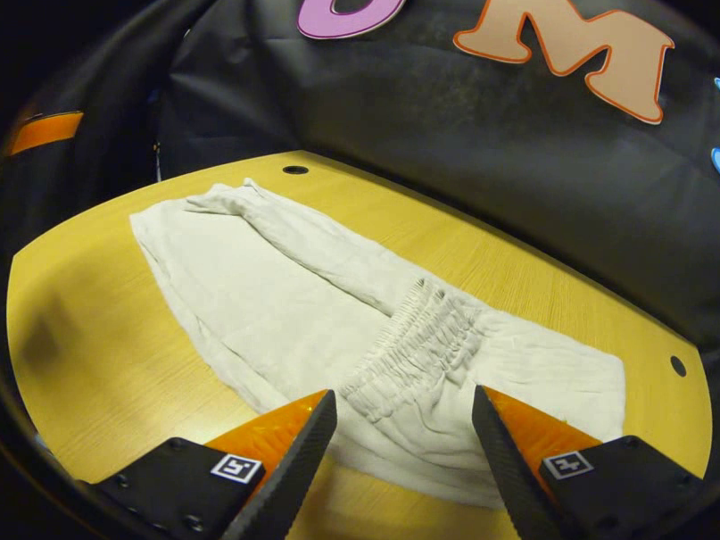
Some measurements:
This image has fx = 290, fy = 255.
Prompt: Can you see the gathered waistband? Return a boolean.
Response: True

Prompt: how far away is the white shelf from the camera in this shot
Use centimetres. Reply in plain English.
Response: I can't see the white shelf here.

